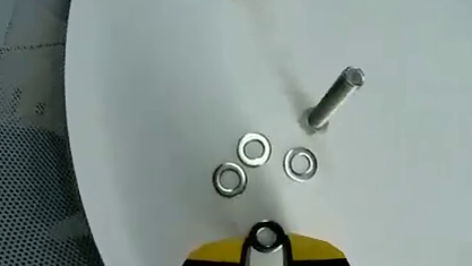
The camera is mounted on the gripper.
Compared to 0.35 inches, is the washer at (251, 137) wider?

Yes

